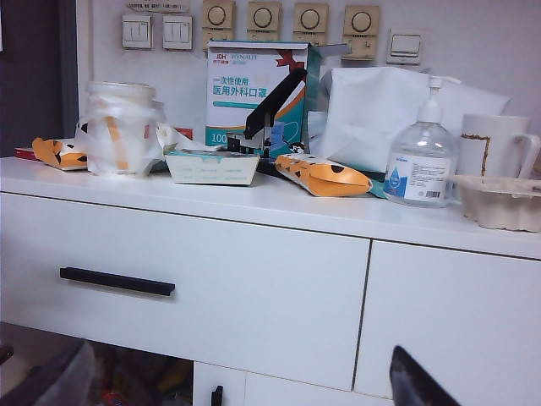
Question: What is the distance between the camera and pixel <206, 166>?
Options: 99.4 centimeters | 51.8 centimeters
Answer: 51.8 centimeters

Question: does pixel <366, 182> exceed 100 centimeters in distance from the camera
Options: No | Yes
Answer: No

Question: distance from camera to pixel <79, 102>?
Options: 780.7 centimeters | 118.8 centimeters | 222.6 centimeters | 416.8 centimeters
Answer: 118.8 centimeters

